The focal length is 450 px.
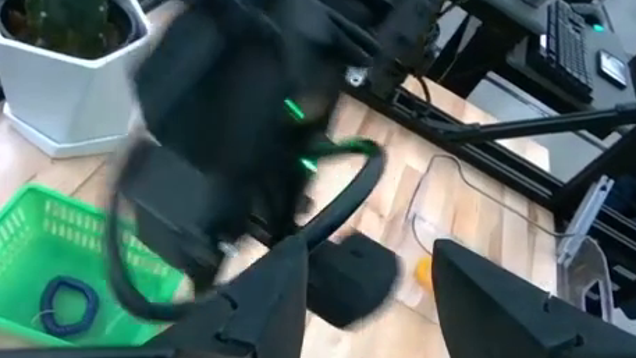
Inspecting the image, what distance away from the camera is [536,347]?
0.061 meters

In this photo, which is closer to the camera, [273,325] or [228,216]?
[273,325]

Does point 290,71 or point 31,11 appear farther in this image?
point 31,11

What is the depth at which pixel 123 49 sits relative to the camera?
40.8 cm

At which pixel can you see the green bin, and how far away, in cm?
(38, 273), 39.9 cm

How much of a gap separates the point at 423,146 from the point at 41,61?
1.757 feet

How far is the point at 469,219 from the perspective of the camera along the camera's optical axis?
0.661 meters

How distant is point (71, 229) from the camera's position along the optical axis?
0.413 metres

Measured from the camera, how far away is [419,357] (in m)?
0.490

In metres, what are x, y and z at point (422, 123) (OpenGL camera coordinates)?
(0.171, 0.091, -0.731)

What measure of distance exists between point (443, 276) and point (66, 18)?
0.417 meters

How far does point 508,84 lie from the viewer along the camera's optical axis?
0.974 meters

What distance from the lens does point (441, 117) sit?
0.757 m

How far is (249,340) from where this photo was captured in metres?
0.061

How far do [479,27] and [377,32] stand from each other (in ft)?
2.779

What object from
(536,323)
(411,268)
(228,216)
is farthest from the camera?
(411,268)

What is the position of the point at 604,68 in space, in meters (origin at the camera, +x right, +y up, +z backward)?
(0.668, 0.256, -1.019)

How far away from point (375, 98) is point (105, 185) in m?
0.432
